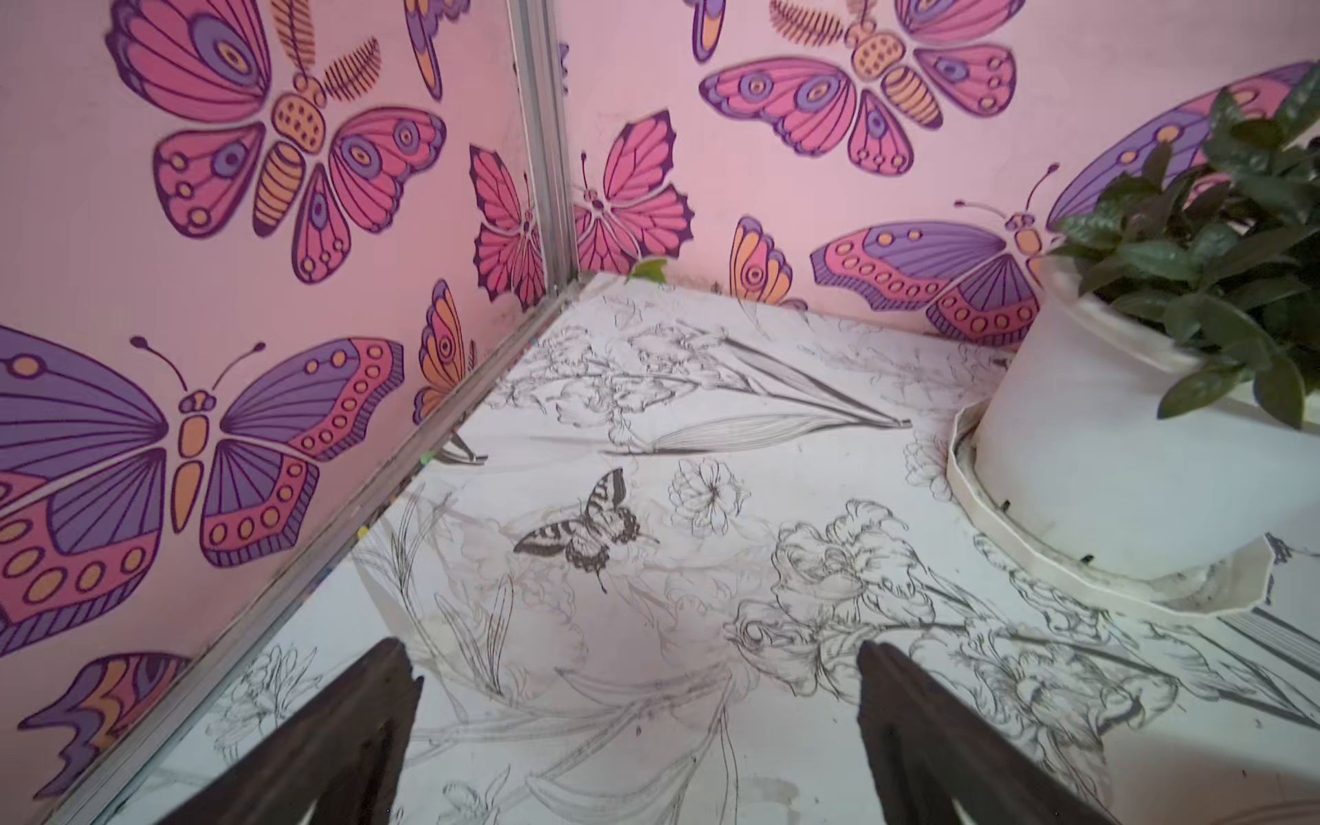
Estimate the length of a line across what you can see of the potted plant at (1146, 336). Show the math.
True span ~ 21.9 cm
Edge pixels: (1146, 155), (1146, 580)
Apparent span = 580 - 155 = 425 px
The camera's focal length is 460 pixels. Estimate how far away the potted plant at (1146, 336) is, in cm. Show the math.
Distance from the camera = focal length * true span / apparent span = 460 * 21.9 / 425 = 23.7 cm
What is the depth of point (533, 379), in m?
0.423
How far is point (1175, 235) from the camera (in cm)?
22.8
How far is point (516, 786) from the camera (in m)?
0.215
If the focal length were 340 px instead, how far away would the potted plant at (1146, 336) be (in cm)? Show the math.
Distance from the camera = focal length * true span / apparent span = 340 * 21.9 / 425 = 17.5 cm
